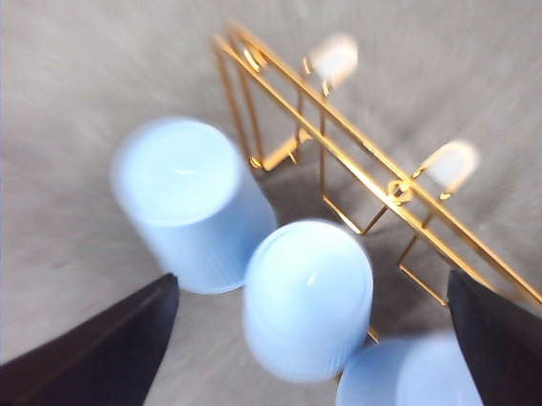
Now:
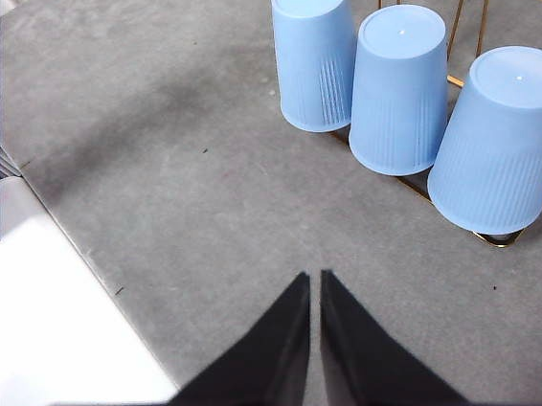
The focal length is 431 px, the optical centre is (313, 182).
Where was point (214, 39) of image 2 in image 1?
[86, 72]
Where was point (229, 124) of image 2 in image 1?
[95, 224]
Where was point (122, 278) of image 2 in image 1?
out of view
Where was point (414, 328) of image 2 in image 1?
out of view
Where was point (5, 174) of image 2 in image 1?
out of view
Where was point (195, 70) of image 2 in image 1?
[55, 121]
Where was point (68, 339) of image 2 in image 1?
out of view
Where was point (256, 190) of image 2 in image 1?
hidden
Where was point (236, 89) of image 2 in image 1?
[109, 164]
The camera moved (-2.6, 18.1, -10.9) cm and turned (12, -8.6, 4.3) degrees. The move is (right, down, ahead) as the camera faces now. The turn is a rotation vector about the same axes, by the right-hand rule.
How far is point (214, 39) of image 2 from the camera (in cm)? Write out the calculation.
Same point in image 1: (86, 72)
Lens distortion: small
Without the rotation = (86, 72) rotated by (-12, 8.6, -4.3) degrees = (164, 182)
Disparity in y = 182 − 39 = 143 px
Pixels from centre = 182 − 182 = 0 px
Depth = (focal length × move down − pixels from centre × move ahead) ÷ disparity = (431 × 18.1 − 0 × (-10.9)) ÷ 143 = (7801.1 − 0) ÷ 143 = 7801.1 ÷ 143 = 54.6 cm
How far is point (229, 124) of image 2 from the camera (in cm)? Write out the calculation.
Same point in image 1: (95, 224)
Lens distortion: small
Without the rotation = (95, 224) rotated by (-12, 8.6, -4.3) degrees = (170, 327)
Disparity in y = 327 − 124 = 203 px
Pixels from centre = 327 − 182 = 145 px
Depth = (focal length × move down − pixels from centre × move ahead) ÷ disparity = (431 × 18.1 − 145 × (-10.9)) ÷ 203 = (7801.1 − (-1580.5)) ÷ 203 = 9381.6 ÷ 203 = 46.2 cm
